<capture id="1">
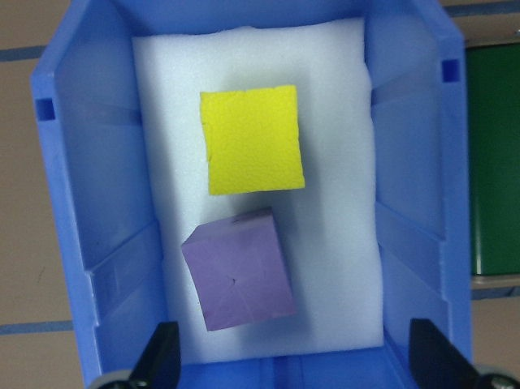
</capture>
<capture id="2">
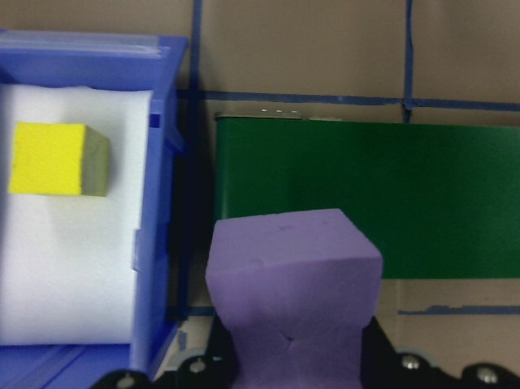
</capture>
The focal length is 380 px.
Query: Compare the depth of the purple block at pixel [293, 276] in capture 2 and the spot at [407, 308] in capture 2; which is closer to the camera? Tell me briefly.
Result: It looks like the purple block at pixel [293, 276] in capture 2 is nearer.
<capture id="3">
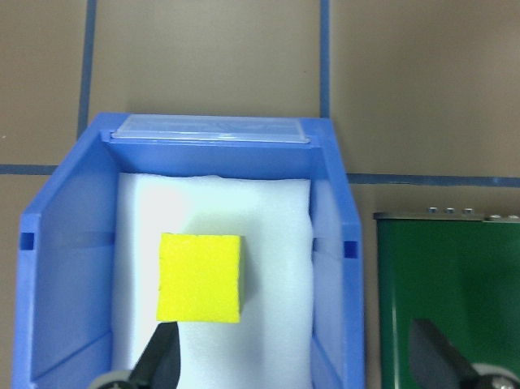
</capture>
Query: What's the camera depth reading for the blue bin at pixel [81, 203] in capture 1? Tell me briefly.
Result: Roughly 19.5cm from the viewpoint.
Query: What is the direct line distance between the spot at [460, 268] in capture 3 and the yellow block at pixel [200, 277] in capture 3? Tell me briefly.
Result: Approximately 19.4cm.
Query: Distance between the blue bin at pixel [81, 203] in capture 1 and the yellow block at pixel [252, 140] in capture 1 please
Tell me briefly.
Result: 9.8cm or so.
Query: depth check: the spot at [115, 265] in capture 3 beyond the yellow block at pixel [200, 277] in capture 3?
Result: Yes
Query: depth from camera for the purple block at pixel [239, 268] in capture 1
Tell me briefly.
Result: About 23.5cm from the camera.
